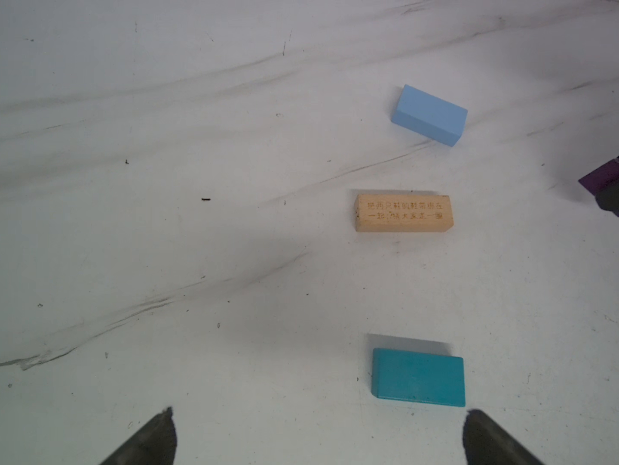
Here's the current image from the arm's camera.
Find the distance between the teal block at <418, 378> and the camera. Measure in inches. Return JSON. Answer: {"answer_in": 7.5}
Can you see if the teal block at <418, 378> is left of the fingertips? Return JSON. Answer: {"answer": false}
